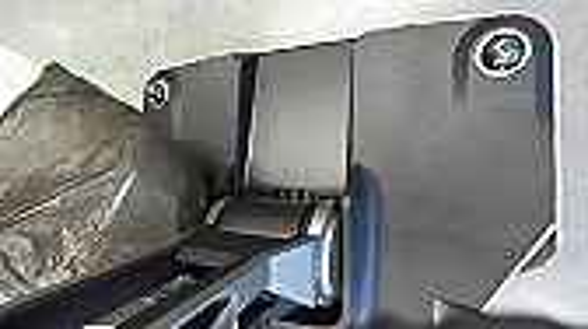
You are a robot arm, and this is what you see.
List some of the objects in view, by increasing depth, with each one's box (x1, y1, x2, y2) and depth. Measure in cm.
dark brown plastic bag: [0, 63, 206, 304], 32.4 cm
black plastic panel: [354, 18, 556, 322], 37.7 cm
black plastic panel: [248, 42, 354, 196], 52.2 cm

